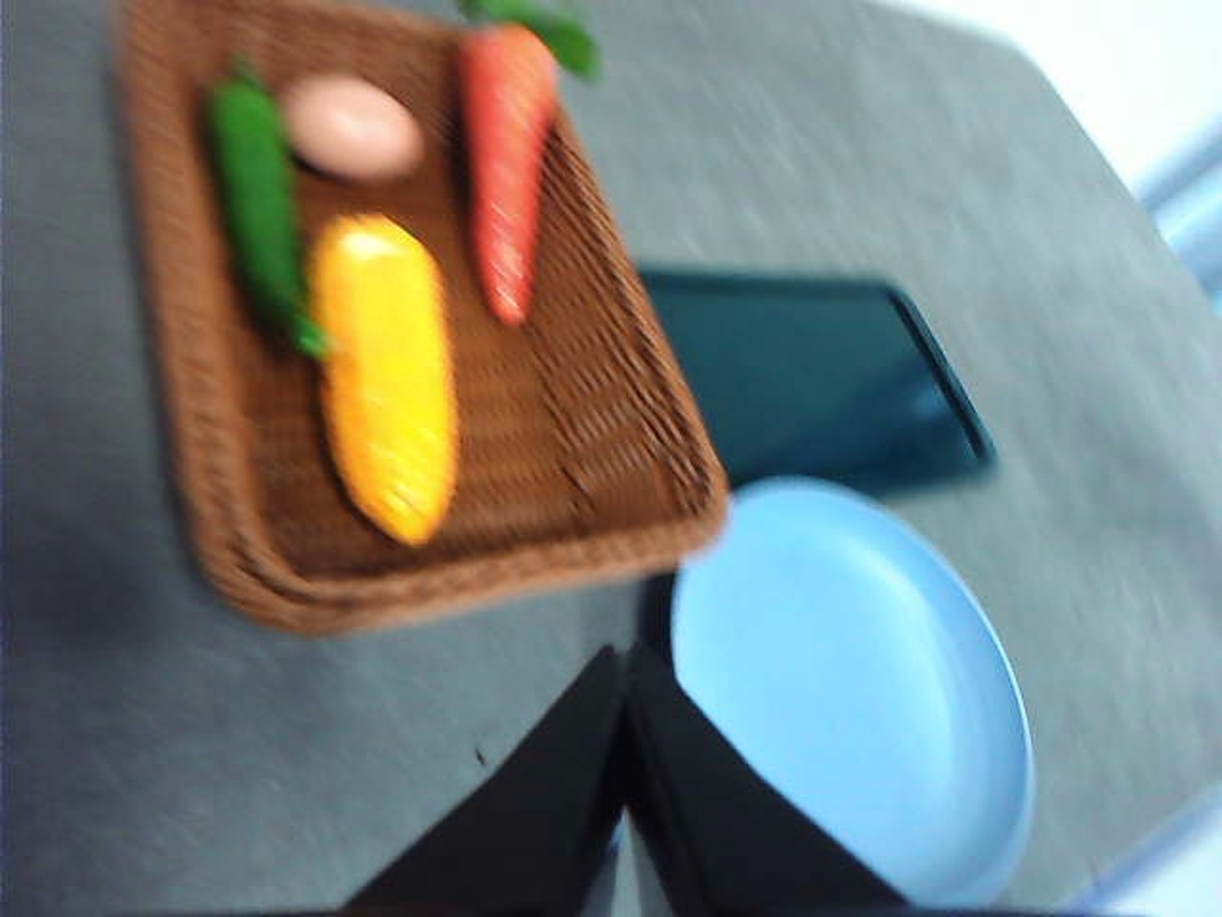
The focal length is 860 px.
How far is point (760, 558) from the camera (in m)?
0.432
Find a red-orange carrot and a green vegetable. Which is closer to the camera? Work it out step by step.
Red-orange carrot: pixel (505, 165), depth ~ 41.4 cm
Green vegetable: pixel (258, 201), depth ~ 35.4 cm
Compare the depths: 35.4 < 41.4
Answer: green vegetable
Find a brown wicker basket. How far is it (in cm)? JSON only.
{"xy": [631, 432], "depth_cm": 37.9}
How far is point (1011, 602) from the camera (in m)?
0.511
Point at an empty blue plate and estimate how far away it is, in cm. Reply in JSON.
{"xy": [850, 679], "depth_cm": 42.1}
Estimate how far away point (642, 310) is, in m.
0.392
